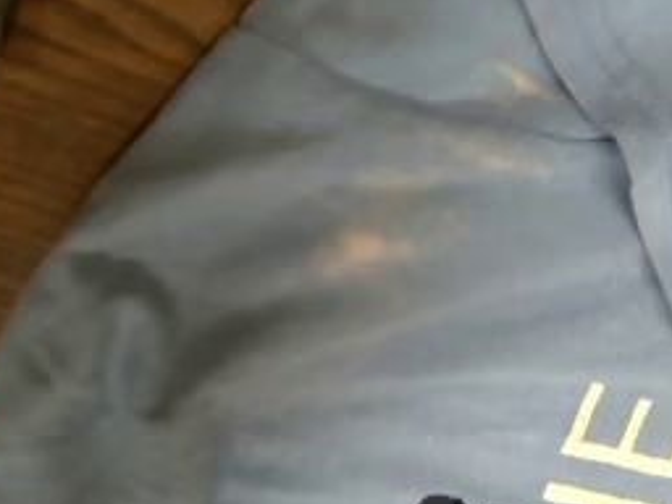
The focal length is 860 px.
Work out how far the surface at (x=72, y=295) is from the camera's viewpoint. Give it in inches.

About 8.2 in

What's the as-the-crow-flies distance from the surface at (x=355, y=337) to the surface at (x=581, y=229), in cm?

About 6.2 cm

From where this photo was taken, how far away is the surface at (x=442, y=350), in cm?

About 21.4 cm

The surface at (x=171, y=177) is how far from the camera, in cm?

About 20.5 cm

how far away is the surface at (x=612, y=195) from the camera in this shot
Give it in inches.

About 7.9 in

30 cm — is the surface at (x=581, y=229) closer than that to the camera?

Yes

